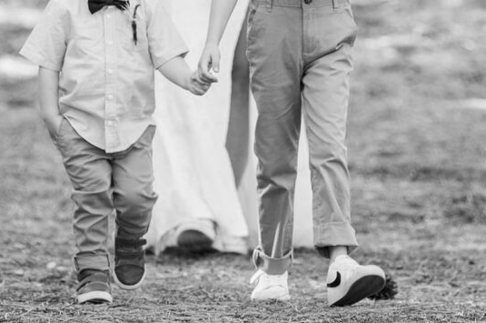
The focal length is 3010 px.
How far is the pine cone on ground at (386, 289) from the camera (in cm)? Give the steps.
Edges: (390, 275), (373, 300)
True size ≈ 8.6 cm
Size in pixels = √((390 − 373)² + (300 − 275)²) = 30 px
Depth = focal length × true size / size in pixels = 3010 × 8.6 / 30 = 862.9 cm
